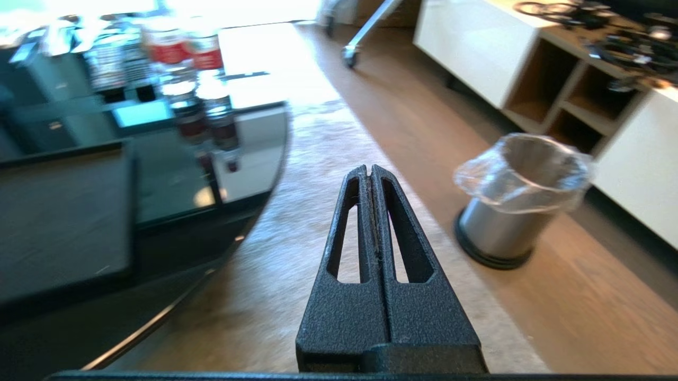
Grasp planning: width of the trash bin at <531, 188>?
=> 0.238m
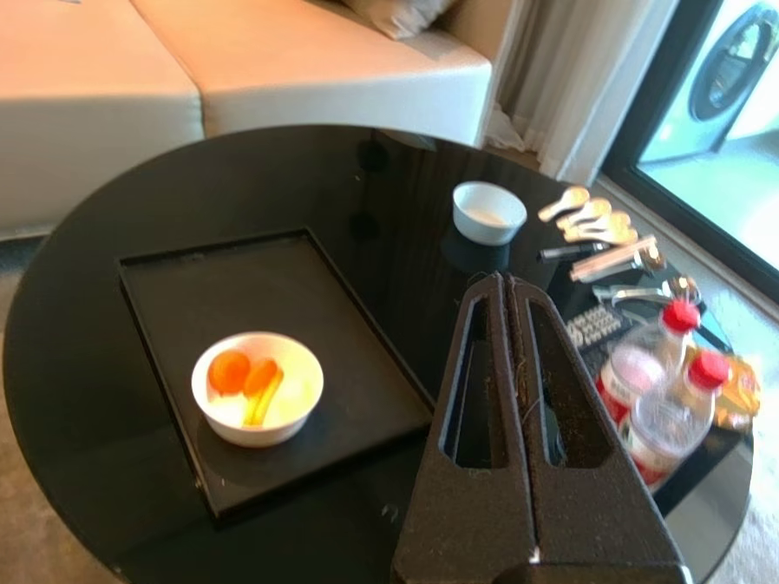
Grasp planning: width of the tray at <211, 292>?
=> 0.247m
